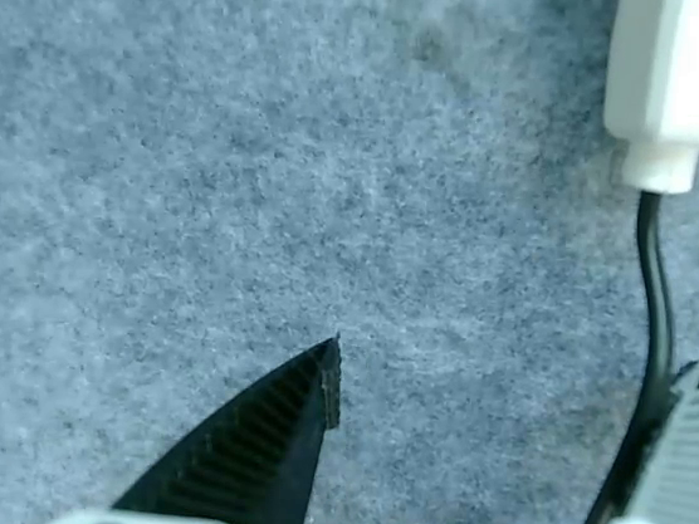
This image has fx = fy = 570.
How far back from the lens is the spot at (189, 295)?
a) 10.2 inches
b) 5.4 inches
b)
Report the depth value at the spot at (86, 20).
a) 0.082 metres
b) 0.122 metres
b)
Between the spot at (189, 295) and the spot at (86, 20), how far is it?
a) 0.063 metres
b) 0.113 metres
a)
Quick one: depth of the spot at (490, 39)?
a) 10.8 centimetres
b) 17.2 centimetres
a)
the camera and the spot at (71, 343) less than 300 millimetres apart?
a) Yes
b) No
a)
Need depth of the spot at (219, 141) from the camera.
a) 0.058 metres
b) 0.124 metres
b)
